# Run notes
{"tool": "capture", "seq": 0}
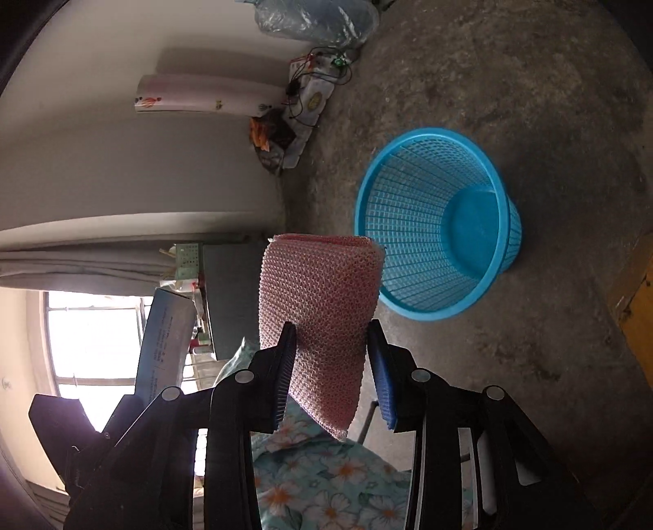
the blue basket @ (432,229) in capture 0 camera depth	18 inches
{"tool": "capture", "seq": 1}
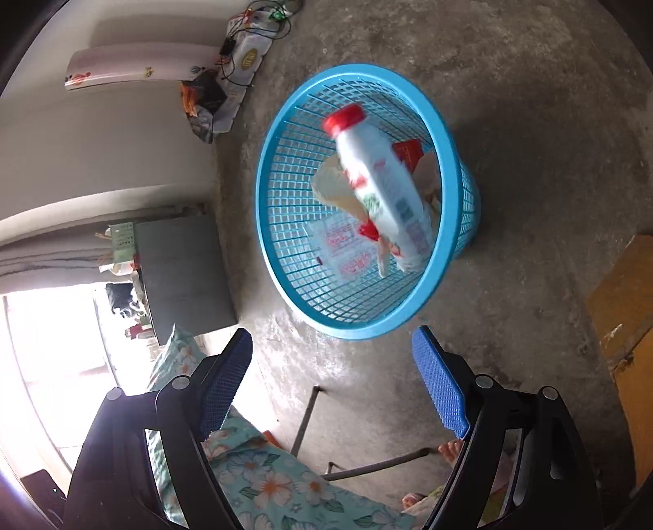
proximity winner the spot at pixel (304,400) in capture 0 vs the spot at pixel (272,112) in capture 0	the spot at pixel (304,400) in capture 0
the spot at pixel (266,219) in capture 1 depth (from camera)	11 inches
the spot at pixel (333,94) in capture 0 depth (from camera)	31 inches
